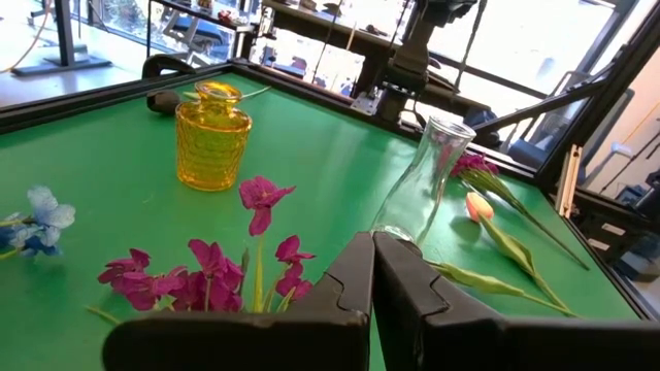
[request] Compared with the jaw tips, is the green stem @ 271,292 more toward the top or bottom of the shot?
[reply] The green stem @ 271,292 is nearer the bottom of the shot than the jaw tips.
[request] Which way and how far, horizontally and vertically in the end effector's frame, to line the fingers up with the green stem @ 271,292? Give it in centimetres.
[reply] Go 5.7 centimetres left and 10.3 centimetres down.
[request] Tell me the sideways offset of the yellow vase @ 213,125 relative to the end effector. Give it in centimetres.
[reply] Something like 12.7 centimetres left.
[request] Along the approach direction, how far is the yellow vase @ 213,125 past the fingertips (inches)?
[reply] Around 9.0 inches to go.
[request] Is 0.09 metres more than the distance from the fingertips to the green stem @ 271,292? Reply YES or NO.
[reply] NO
